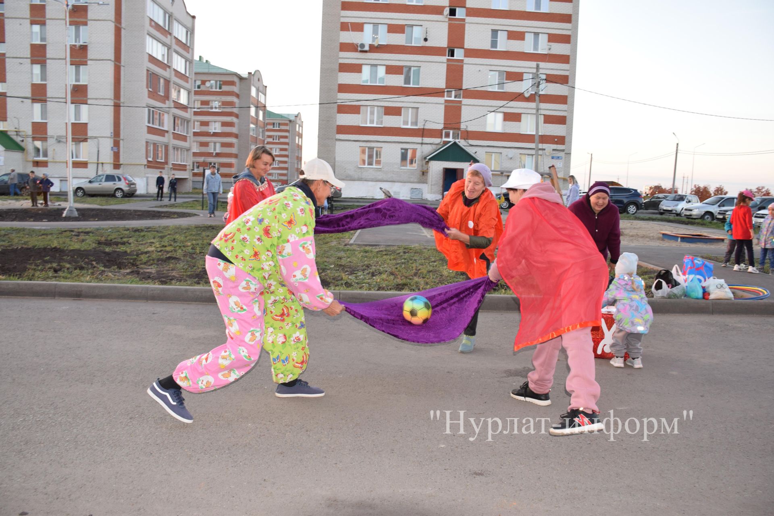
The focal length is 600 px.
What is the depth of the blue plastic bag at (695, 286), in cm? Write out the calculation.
Edge pixels: (694, 274), (694, 299)
Actual span ≈ 37.3 cm
Span in the image = 299 - 274 = 25 px
Depth = focal length · actual span / span in the image = 600 · 37.3 / 25 = 895.2 cm
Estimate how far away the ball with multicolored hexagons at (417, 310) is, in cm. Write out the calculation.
Edge pixels: (417, 295), (417, 324)
Actual span ≈ 25.8 cm
Span in the image = 324 - 295 = 29 px
Depth = focal length · actual span / span in the image = 600 · 25.8 / 29 = 533.8 cm
